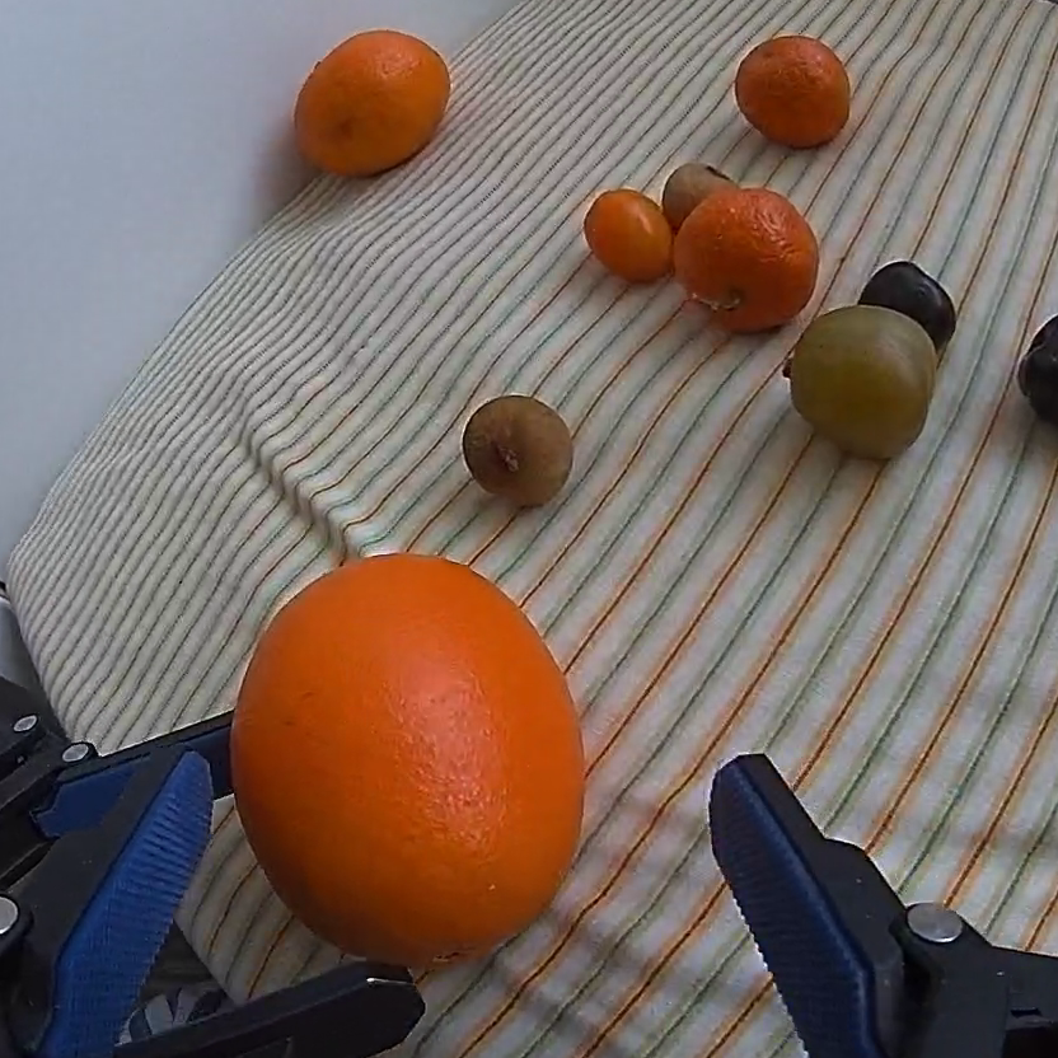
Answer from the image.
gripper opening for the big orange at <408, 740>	5.8 centimetres
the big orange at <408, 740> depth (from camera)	11.2 centimetres
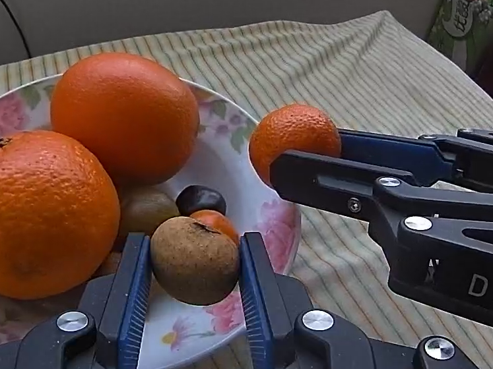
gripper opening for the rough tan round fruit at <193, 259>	2.6 centimetres
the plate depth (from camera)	13.6 centimetres
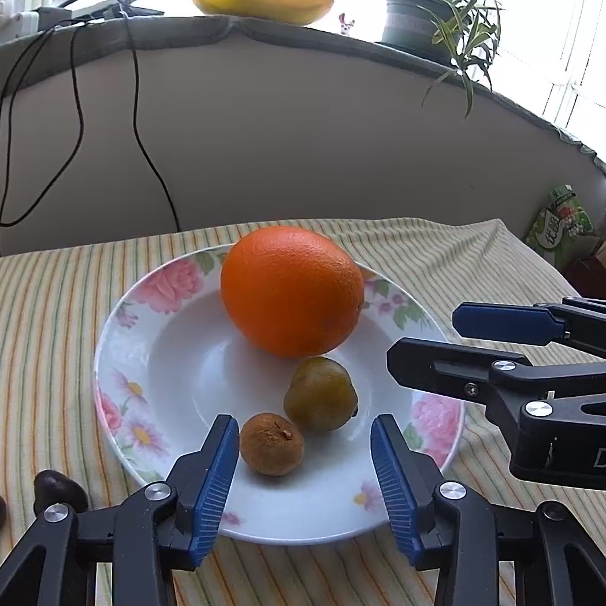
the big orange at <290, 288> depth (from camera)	15.6 centimetres
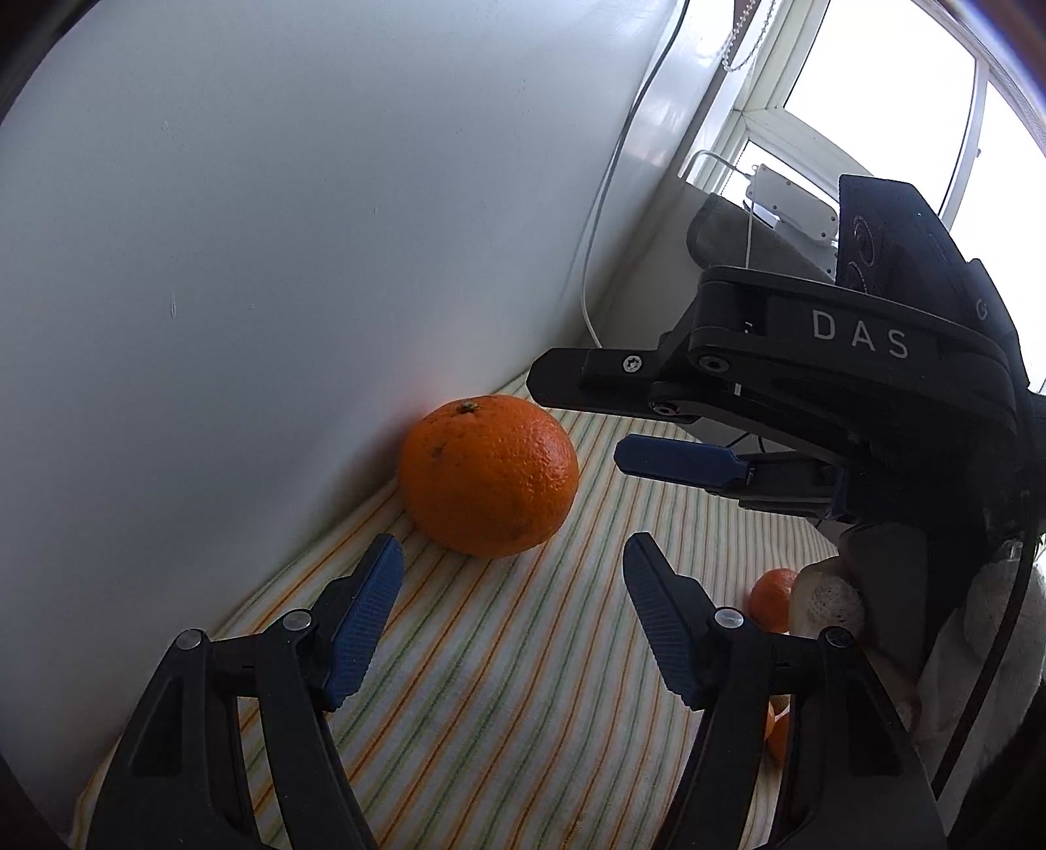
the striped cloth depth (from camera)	11.1 centimetres
